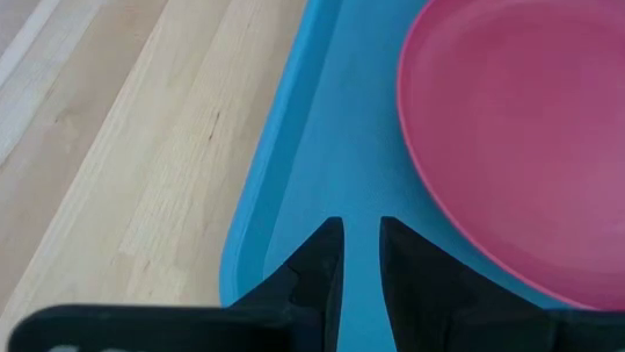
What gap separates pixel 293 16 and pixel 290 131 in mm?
110

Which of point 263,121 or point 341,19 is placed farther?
point 341,19

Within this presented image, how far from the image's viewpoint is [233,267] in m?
0.216

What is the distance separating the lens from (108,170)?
0.830 feet

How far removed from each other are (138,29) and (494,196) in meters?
0.291

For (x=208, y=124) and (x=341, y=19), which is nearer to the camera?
(x=208, y=124)

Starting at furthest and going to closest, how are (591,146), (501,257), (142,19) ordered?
1. (142,19)
2. (591,146)
3. (501,257)

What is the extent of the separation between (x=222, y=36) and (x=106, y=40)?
89 mm

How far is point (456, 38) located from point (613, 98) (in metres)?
0.127

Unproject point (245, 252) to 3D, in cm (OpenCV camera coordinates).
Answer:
(-3.9, 4.5, 22.2)

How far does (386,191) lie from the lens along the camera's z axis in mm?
248

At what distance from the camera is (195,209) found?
244mm

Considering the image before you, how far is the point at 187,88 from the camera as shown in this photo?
27.6cm

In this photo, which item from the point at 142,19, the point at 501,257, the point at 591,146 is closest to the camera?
the point at 501,257

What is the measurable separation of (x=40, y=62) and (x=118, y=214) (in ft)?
0.464

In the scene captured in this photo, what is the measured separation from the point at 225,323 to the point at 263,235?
201mm

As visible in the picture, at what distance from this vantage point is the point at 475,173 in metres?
0.249

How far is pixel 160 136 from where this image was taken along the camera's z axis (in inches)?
10.31

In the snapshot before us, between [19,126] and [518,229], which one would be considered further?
[19,126]

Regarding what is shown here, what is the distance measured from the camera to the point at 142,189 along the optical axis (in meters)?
0.248

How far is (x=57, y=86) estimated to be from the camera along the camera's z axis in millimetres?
275

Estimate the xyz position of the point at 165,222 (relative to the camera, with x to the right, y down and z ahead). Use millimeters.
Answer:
(-93, 29, 241)

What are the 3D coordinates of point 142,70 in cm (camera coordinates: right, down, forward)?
(-12.7, -7.9, 28.1)
